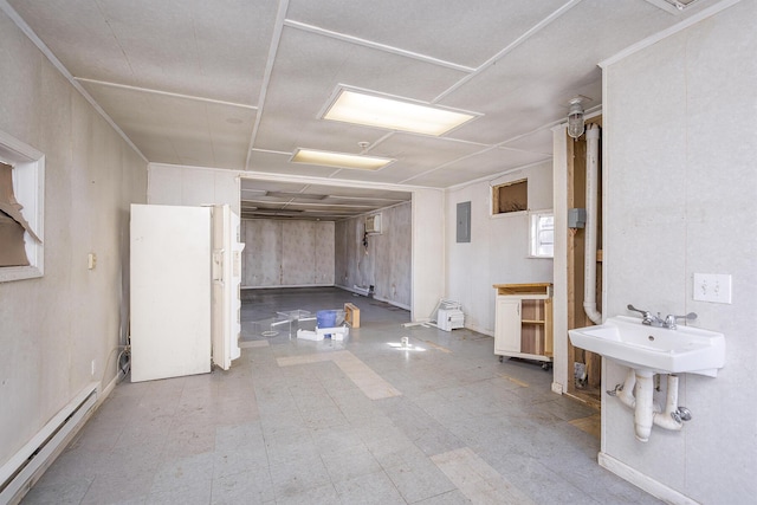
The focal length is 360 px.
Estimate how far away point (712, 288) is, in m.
1.777
